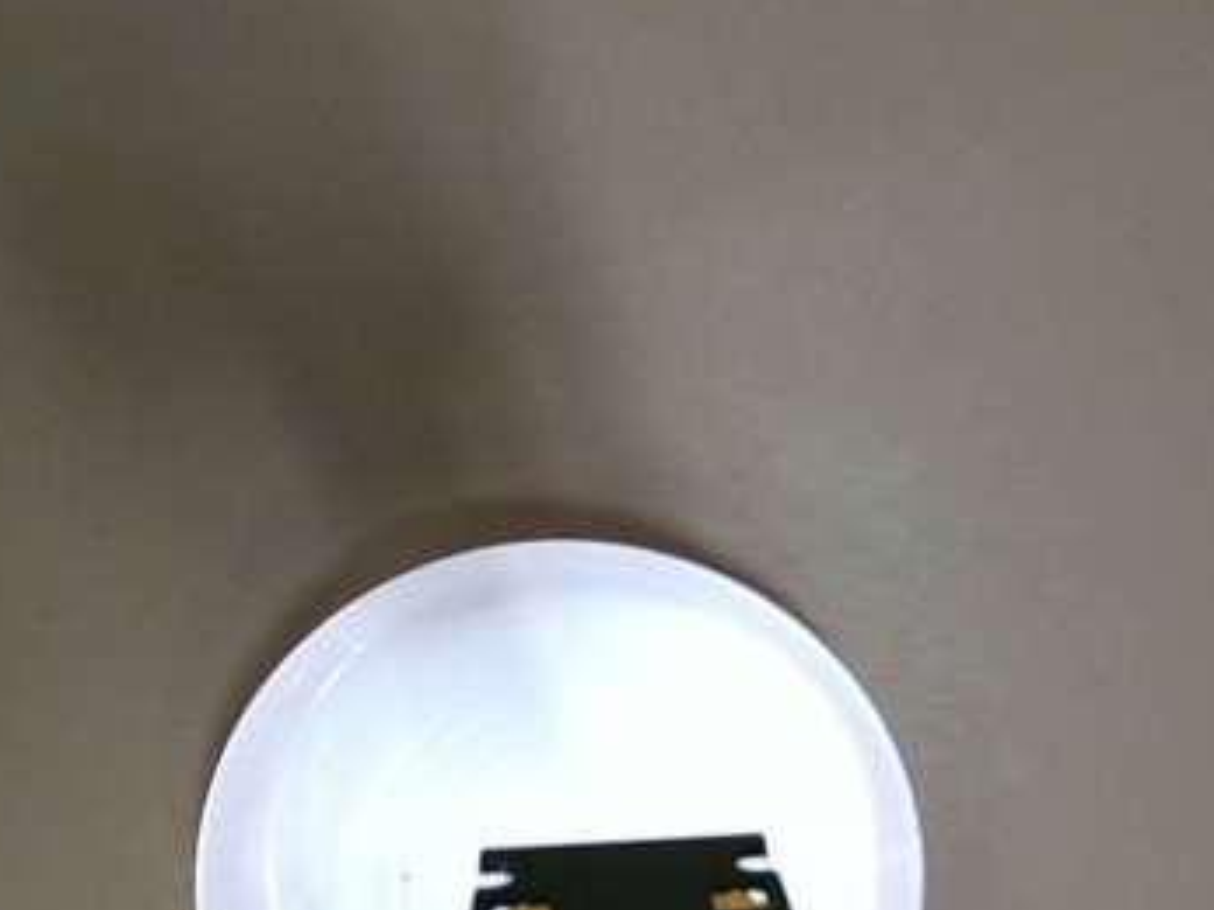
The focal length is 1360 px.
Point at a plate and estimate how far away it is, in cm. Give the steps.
Location: (526, 694)
Opposite edges: (196, 893), (888, 734)
Size in the image = sqrt((888 - 196)^2 + (893 - 734)^2) = 710 px
Actual size: about 17.9 cm
Distance from the camera = focal length * actual size / size in the image = 1360 * 17.9 / 710 = 34.3 cm
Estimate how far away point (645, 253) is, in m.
0.338
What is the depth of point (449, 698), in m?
0.347
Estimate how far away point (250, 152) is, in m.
0.326
